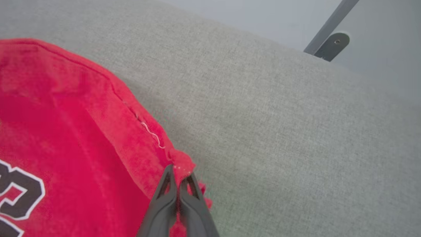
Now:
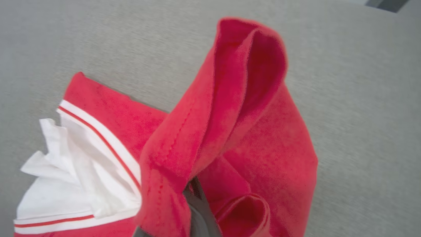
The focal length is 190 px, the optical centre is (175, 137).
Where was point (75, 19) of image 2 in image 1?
out of view
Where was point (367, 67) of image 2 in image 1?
[306, 125]
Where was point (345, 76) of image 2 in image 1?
[283, 133]
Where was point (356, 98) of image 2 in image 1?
[292, 159]
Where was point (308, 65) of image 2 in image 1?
[246, 118]
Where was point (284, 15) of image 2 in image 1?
[228, 59]
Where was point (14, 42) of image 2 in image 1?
out of view
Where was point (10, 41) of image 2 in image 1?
out of view
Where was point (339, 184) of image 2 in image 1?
out of view
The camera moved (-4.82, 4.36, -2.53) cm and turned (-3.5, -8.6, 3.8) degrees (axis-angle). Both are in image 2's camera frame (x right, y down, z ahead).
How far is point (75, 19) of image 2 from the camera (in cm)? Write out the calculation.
Same point in image 1: out of view, so can't triangulate
Depth by eye ≈ 27.7 cm
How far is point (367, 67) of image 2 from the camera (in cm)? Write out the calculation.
Same point in image 1: (306, 125)
Lens distortion: too large to triangulate
Depth by eye ≈ 20.3 cm
